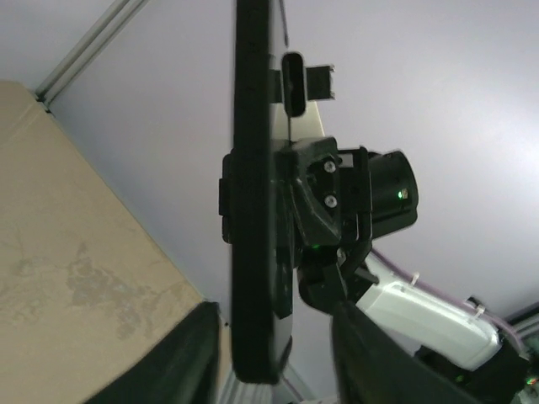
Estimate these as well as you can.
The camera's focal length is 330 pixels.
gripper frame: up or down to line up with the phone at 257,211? Up.
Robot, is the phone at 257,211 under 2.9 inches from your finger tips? Yes.
